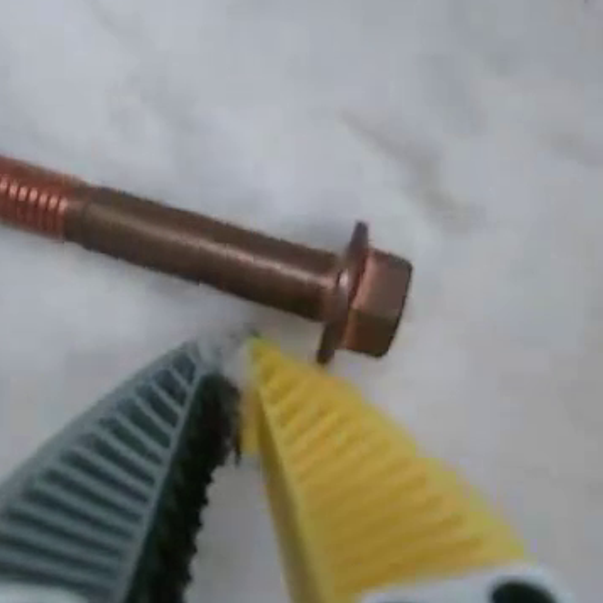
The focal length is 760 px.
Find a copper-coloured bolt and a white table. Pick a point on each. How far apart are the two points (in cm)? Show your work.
Copper-coloured bolt: at (161, 244), depth: about 11.1 cm
White table: at (585, 14), depth: about 10.8 cm
Difference across the image: about 6.9 cm
Depth difference = 11.1 - 10.8 = 0.3 cm
Total distance = sqrt(difference across the image^2 + depth difference^2) = sqrt(6.9^2 + 0.3^2) = 6.9 cm
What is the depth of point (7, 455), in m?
0.127
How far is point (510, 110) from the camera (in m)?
0.111
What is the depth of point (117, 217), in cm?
11.2
